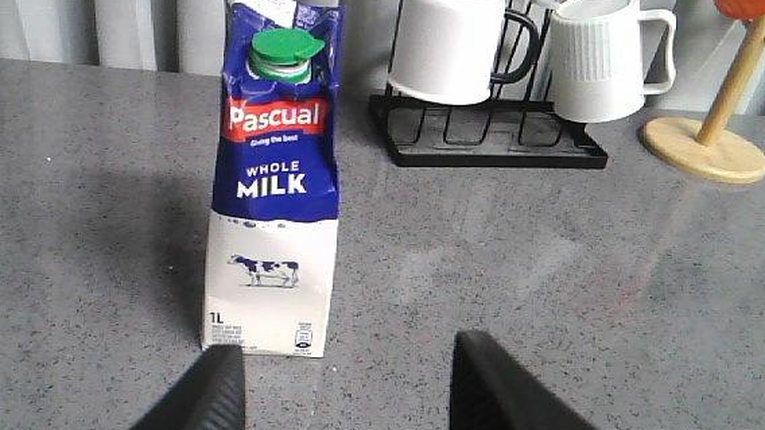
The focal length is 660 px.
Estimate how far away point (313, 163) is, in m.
0.337
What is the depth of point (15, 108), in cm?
61.2
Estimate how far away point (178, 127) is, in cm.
62.6
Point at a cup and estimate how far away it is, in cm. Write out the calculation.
Location: (451, 19)
Endpoints: (398, 31), (535, 58)
Span in the image = √((535 − 398)² + (58 − 31)²) = 140 px
Physical span ≈ 12.4 cm
Distance = focal length × physical span / span in the image = 660 × 12.4 / 140 = 58.5 cm
